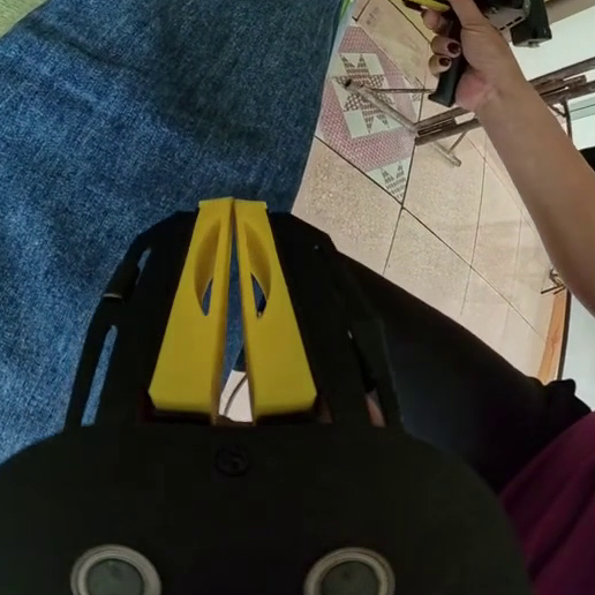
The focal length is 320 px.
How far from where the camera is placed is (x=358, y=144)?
4.566ft

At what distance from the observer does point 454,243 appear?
6.501ft

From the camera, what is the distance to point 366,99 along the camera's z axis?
1.399 m

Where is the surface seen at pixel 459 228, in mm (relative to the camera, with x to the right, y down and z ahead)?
(1081, -395, 2002)

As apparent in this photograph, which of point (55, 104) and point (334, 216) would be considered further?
point (334, 216)

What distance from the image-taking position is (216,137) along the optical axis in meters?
0.262

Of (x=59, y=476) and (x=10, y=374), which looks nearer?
(x=59, y=476)

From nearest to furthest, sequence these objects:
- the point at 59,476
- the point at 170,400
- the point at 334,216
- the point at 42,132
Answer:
the point at 59,476 → the point at 170,400 → the point at 42,132 → the point at 334,216

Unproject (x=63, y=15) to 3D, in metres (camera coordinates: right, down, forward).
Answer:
(-0.215, -0.256, 0.169)

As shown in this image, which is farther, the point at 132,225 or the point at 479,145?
the point at 479,145

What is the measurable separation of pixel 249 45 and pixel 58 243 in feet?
0.909

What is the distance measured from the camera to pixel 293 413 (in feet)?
0.236

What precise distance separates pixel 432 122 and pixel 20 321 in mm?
1868

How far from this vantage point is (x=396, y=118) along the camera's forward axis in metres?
1.512

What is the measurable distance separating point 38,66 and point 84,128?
81 millimetres

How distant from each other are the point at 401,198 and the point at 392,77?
27.99 inches

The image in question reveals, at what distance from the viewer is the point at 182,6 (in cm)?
22.7

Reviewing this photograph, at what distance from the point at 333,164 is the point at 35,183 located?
1.282 meters

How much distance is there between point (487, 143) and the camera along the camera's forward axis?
222.5cm

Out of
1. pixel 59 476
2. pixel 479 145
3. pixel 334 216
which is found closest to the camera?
pixel 59 476

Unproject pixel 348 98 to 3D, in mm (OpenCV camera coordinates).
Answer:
(278, -913, 1337)

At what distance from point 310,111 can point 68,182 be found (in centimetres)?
24.9

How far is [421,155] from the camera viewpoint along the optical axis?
1693mm
